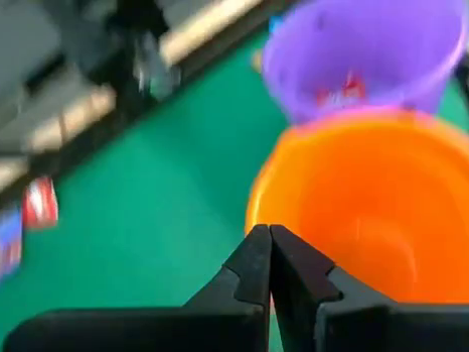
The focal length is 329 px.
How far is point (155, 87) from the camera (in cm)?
57.3
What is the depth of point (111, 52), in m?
0.473
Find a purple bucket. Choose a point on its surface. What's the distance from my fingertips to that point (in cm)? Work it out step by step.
Where the fingertips would meet: at (274, 240), depth ≈ 10.9 cm
Purple bucket: at (367, 45), depth ≈ 37.9 cm
Ahead = object depth − fingertip depth = 37.9 − 10.9 = 27.0 cm
Right of the fingertips ≈ 13.5 cm
Down from the fingertips ≈ -17.9 cm
Distance = √(ahead² + right² + down²) = √(27.0² + 13.5² + (-17.9)²) = 35.1 cm
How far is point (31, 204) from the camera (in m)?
0.537
